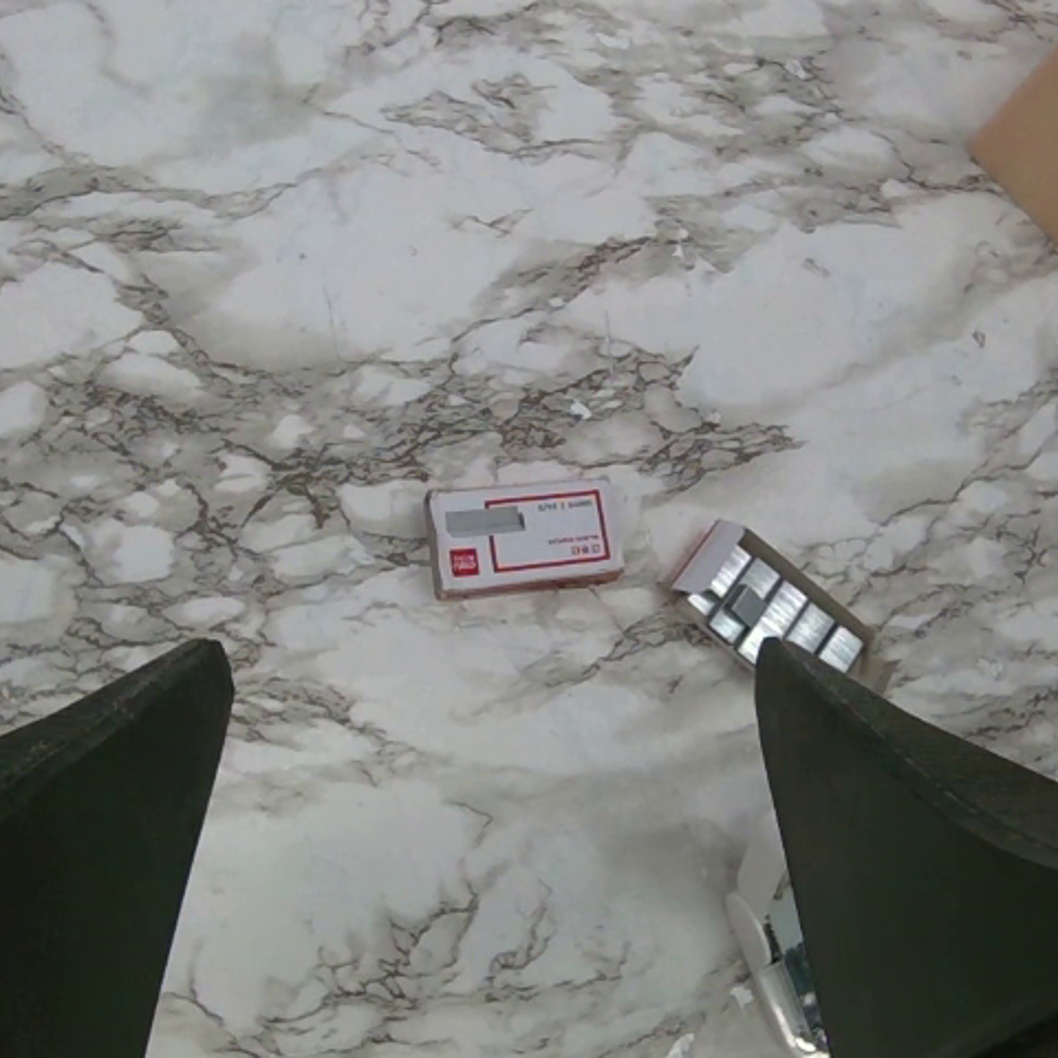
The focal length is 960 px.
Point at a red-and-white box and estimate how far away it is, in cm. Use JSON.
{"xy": [523, 538], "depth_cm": 34.5}
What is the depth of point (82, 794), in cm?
9.9
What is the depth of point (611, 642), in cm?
35.7
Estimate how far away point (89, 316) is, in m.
0.35
